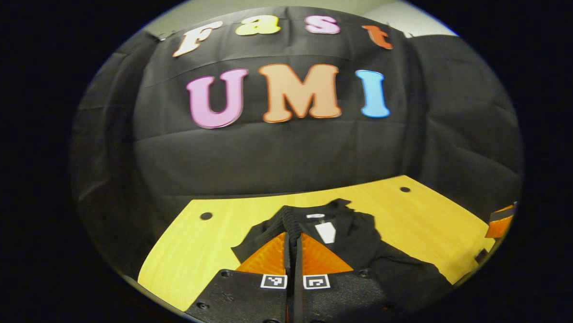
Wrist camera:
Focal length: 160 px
- the surface at (207, 187) depth value (cm): 64.7
- nearer the camera, the surface at (347, 252) or the surface at (170, 212): surface at (347, 252)
- farther object (the surface at (398, 223) | the surface at (367, 263)): surface at (398, 223)
- viewer distance to the surface at (205, 196) (cm): 65.9
